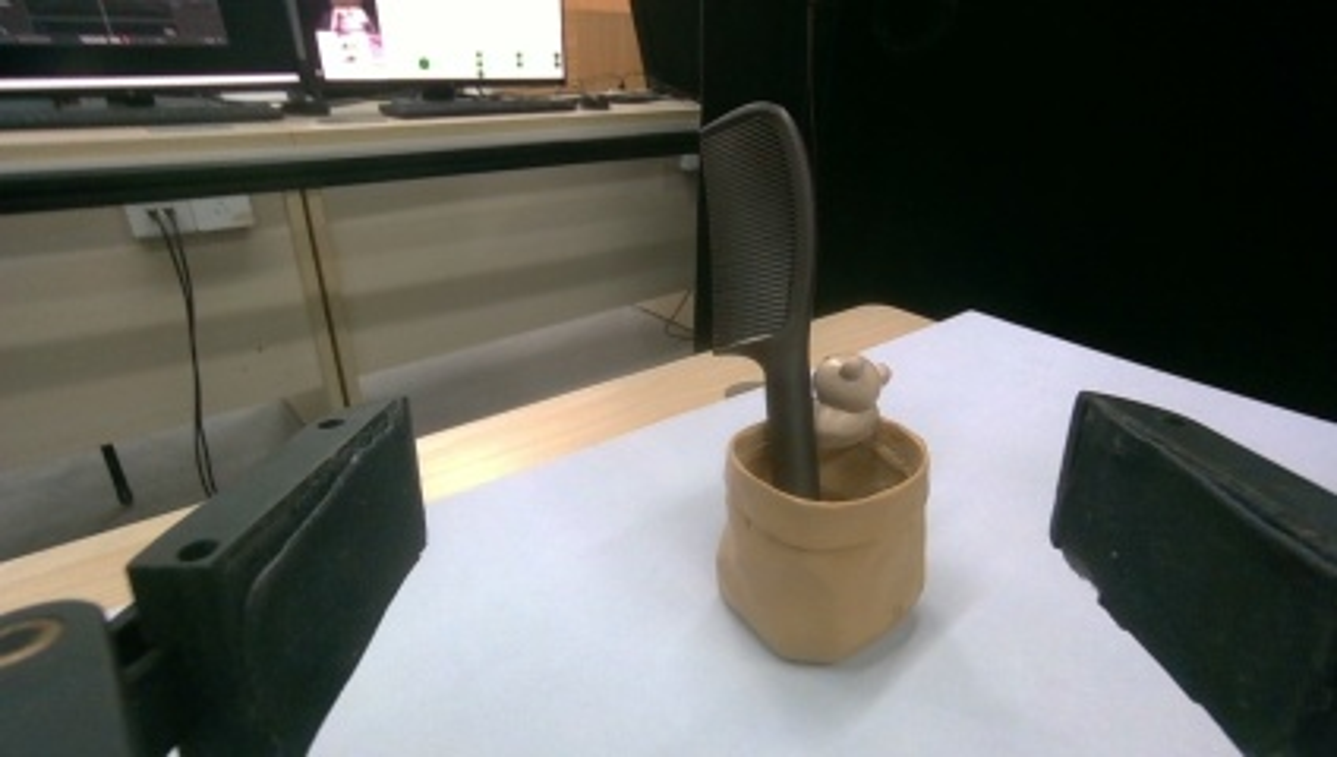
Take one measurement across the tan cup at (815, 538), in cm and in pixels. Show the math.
Physical span ≈ 7.5 cm
Endpoints: (725, 533), (923, 546)
Apparent span = √((923 - 725)² + (546 - 533)²) = 198 px
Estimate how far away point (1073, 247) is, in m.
0.800
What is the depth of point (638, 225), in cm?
172.3
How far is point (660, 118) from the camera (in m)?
1.579
